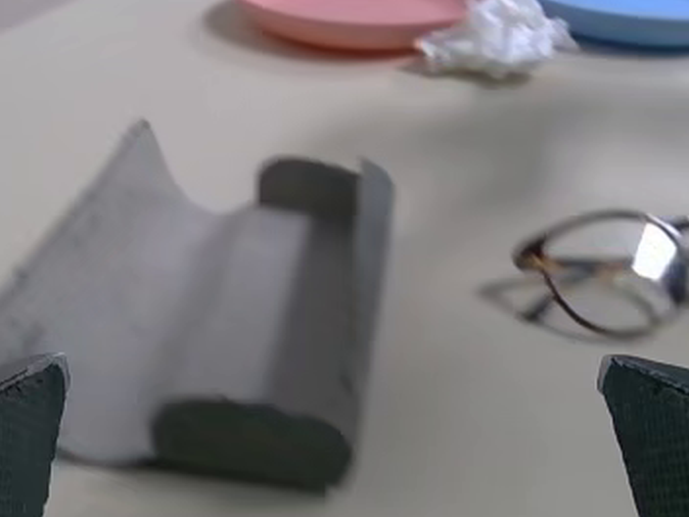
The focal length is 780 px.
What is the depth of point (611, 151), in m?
0.383
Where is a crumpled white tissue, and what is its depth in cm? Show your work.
Position in the image: (490, 34)
Edges: (427, 69), (547, 16)
Size in pixels = √((547 - 427)² + (69 - 16)²) = 131 px
Physical size ≈ 8.0 cm
Depth = focal length · physical size / size in pixels = 780 · 8.0 / 131 = 47.6 cm
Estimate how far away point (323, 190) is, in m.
0.319
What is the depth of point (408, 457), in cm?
22.2
